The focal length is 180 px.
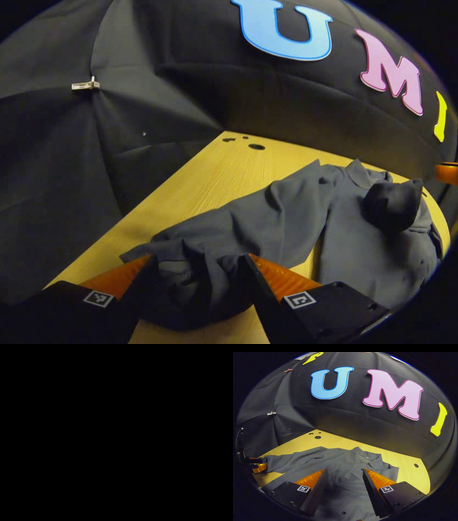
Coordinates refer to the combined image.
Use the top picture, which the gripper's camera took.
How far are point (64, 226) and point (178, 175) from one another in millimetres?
480

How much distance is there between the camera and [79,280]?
0.089m

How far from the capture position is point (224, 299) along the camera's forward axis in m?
0.112

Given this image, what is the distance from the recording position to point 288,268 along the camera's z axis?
0.162m

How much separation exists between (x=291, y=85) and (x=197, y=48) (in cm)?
33.5

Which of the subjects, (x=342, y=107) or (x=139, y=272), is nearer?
(x=139, y=272)

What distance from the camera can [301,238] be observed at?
7.85 inches

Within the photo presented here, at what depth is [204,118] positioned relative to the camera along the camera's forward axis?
0.648 m

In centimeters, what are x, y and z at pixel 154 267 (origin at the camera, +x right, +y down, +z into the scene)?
(-5.8, 9.0, 11.5)

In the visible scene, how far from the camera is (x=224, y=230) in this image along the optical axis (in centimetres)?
20.3

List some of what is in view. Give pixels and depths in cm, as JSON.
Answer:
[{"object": "grey button-up shirt", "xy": [345, 241], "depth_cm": 19.2}, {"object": "metal clip", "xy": [83, 86], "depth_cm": 35.2}, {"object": "wooden table", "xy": [202, 192], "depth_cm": 28.2}]

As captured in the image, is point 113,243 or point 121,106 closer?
point 113,243

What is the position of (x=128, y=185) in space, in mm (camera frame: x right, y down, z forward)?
(-384, 57, 596)

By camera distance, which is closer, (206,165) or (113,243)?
(113,243)

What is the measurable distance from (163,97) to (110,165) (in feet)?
1.122

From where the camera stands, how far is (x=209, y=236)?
189 mm

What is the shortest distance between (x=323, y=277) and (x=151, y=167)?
650mm

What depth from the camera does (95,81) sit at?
0.384 m
